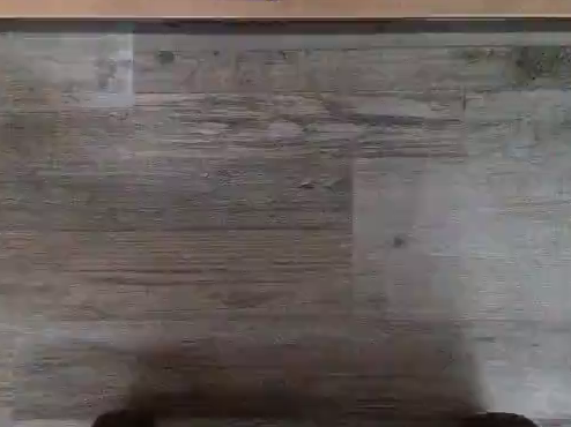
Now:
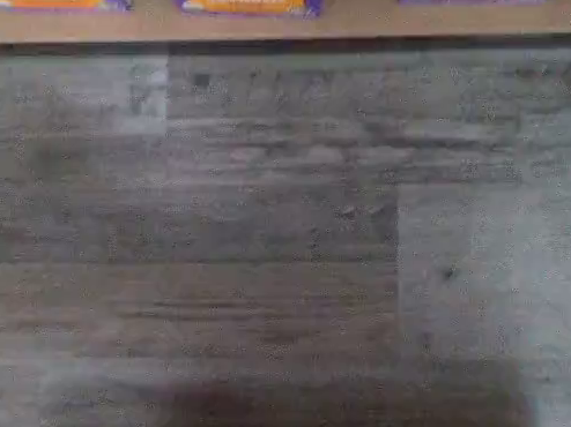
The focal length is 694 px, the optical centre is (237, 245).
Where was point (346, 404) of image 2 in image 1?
[303, 362]
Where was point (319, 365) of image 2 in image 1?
[278, 326]
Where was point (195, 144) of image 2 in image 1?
[162, 118]
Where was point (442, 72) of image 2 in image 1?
[393, 51]
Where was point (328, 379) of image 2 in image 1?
[287, 339]
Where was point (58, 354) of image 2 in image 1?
[31, 318]
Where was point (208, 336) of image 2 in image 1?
[175, 300]
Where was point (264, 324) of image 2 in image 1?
[227, 289]
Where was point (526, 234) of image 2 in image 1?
[468, 204]
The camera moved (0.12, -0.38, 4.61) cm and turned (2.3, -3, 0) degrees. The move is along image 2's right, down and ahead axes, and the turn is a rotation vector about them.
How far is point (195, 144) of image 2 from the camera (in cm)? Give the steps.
Same point in image 1: (162, 118)
Lens distortion: small
With the camera's turn undone = (162, 118) rotated by (-2.3, 3, 0) degrees = (199, 147)
Shift in x = 199 - 195 = 4 px, too small to triangulate
Depth ~ 75.9 cm
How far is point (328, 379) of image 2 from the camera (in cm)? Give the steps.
Same point in image 1: (287, 339)
Lens distortion: small
With the camera's turn undone = (287, 339) rotated by (-2.3, 3, 0) degrees = (324, 368)
Shift in y = 368 - 379 = -11 px
Pixels from centre = 368 - 245 = 123 px
Depth = (focal length * move down - pixels from centre * move ahead) / shift = (694 * (-0.38) - 123 * 4.61) / (-11) = (-263.72 - 567.03) / (-11) = -830.75 / (-11) = 75.5 cm
